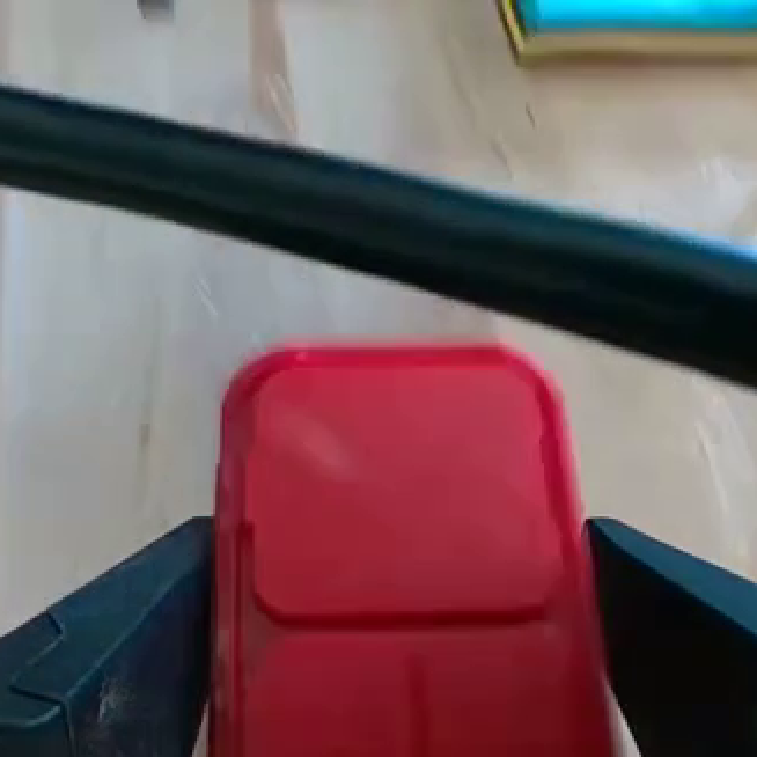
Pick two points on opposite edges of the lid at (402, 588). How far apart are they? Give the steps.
True size ≈ 4.7 cm
Edges: (214, 588), (593, 588)
Apparent size = 593 - 214 = 379 px
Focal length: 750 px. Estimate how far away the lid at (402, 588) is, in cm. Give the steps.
Depth = focal length · true size / apparent size = 750 · 4.7 / 379 = 9.3 cm
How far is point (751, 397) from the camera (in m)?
0.20
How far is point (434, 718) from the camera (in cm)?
8.6
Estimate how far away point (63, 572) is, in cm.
17.0
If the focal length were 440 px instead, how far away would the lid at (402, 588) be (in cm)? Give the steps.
Depth = focal length · true size / apparent size = 440 · 4.7 / 379 = 5.5 cm
